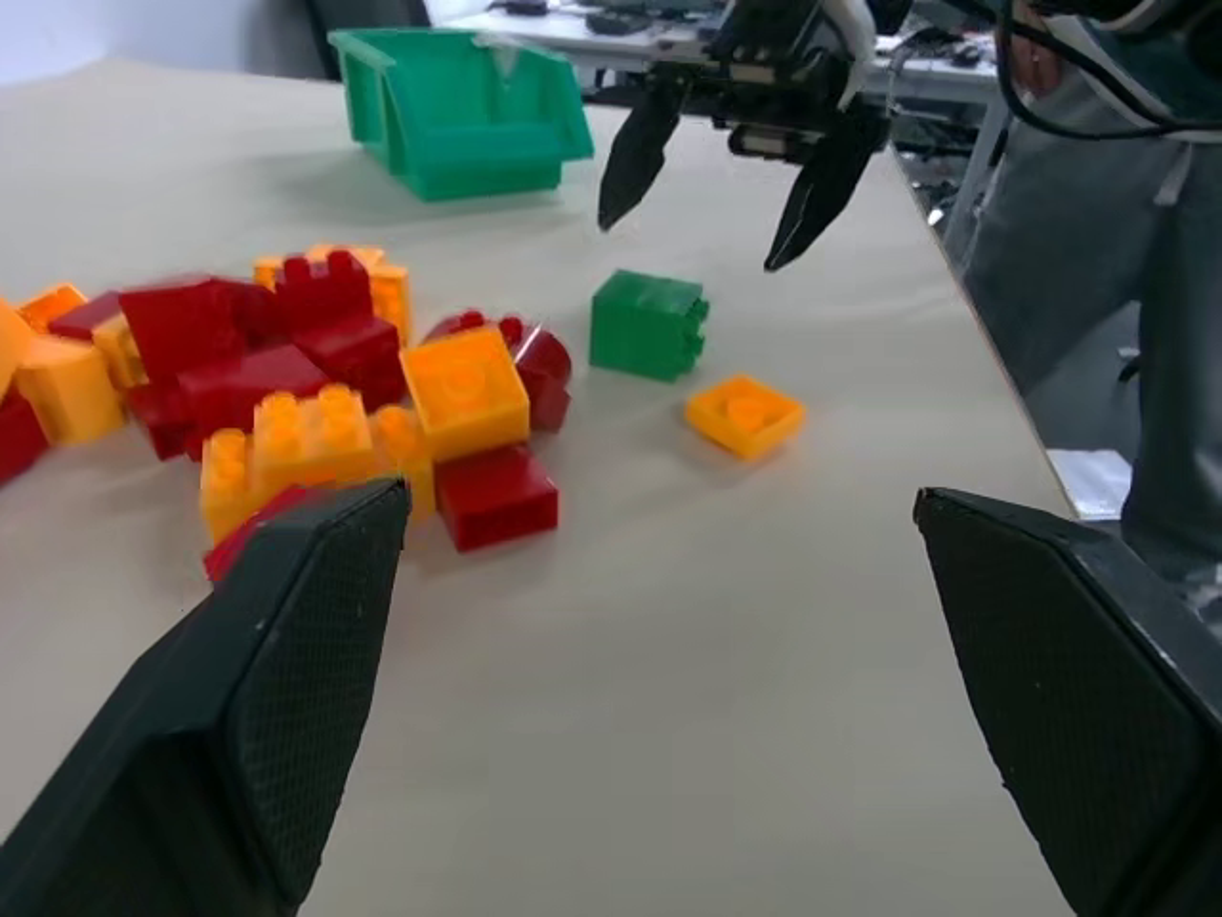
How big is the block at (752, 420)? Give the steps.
True span ≈ 3.6 cm
Edge pixels: (698, 394), (787, 438)
Apparent span = √((787 - 698)² + (438 - 394)²) = 99 px
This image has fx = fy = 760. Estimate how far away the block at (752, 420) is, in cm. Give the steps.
Depth = focal length × true span / apparent span = 760 × 3.6 / 99 = 27.6 cm
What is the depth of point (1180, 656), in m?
0.060
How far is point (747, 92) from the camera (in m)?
0.304
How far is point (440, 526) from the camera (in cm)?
22.1
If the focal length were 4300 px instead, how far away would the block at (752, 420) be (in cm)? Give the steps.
Depth = focal length × true span / apparent span = 4300 × 3.6 / 99 = 156.4 cm
